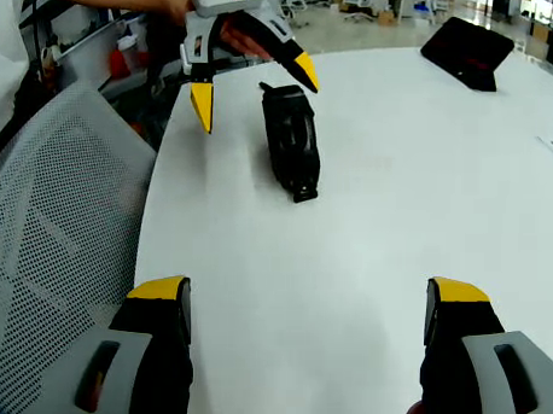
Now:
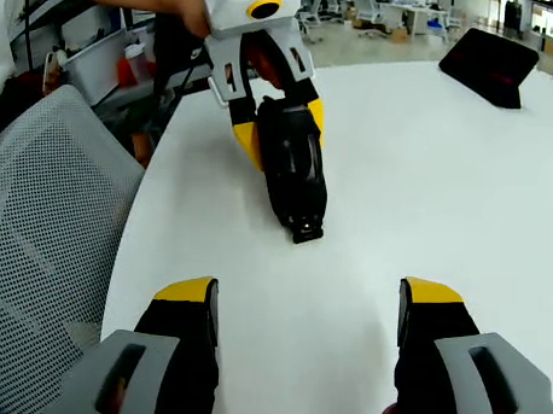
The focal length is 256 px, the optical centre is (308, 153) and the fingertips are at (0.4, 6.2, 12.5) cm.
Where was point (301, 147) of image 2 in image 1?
[299, 125]
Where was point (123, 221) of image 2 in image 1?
[142, 201]
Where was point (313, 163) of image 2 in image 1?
[309, 138]
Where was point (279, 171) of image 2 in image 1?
[281, 143]
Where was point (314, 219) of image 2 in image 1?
[310, 182]
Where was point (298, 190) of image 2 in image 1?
[297, 159]
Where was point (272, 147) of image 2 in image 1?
[274, 125]
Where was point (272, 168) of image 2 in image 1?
[275, 140]
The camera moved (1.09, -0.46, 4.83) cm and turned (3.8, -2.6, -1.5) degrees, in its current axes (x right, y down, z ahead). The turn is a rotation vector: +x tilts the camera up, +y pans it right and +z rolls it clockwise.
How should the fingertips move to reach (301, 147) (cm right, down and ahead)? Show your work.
Match in image 1: (299, 125)
Lens distortion: too large to triangulate
Depth by eye ~ 19.5 cm
Right of the camera = (x - centre x) * depth / focal length = (301 - 308) * 19.5 / 256 = -0.5 cm
Down from the camera = (y - centre y) * depth / focal length = (147 - 153) * 19.5 / 256 = -0.5 cm
From the fingertips = (right, down, depth) - fingertips = (-0.5, -0.5, 19.5) - (0.4, 6.2, 12.5) = (-0.9, -6.7, 7.0) cm
Would the fingertips close on that exact spot? no
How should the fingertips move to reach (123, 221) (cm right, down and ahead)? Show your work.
Match in image 1: (142, 201)
Lens distortion: too large to triangulate
Depth by eye ~ 24.4 cm
Right of the camera ~ -22.4 cm
Down from the camera ~ 8.2 cm
From the fingertips = (right, down, depth) - fingertips = (-22.4, 8.2, 24.4) - (0.4, 6.2, 12.5) = (-22.8, 2.0, 11.9) cm
Would the fingertips close on that exact spot? no
